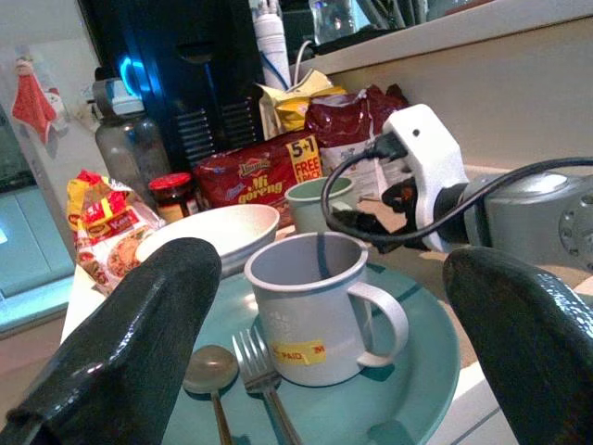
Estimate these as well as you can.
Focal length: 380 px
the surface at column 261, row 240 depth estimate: 0.372 metres
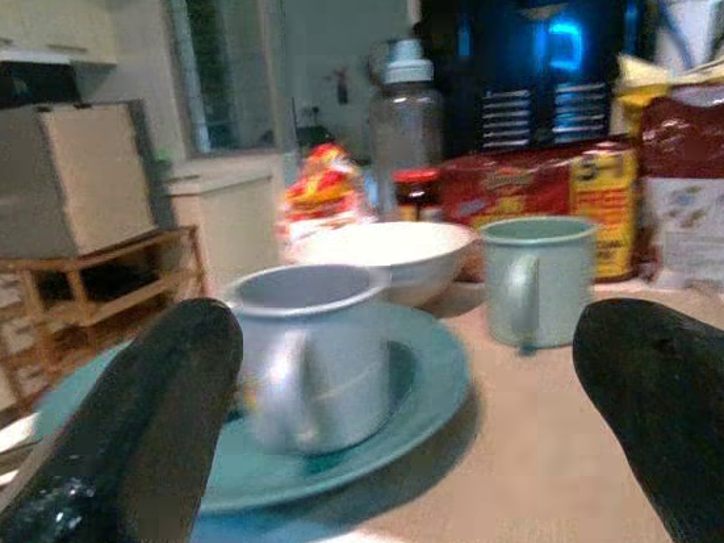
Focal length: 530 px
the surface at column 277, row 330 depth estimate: 0.240 metres
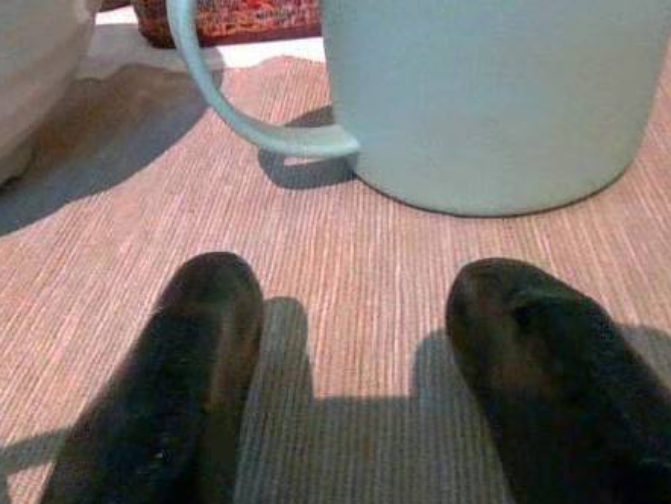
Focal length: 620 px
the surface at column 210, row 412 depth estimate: 0.069 metres
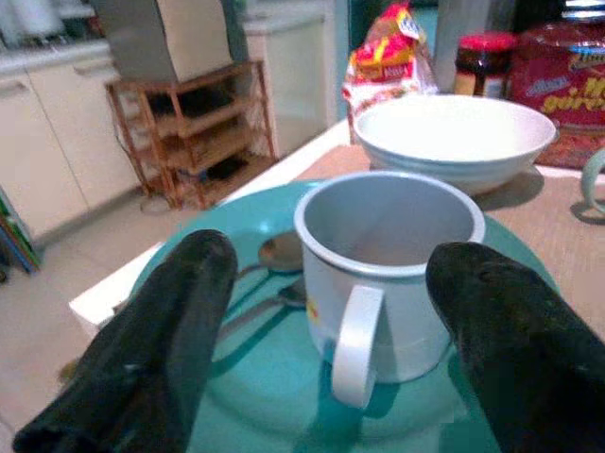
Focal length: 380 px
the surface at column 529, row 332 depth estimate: 0.062 metres
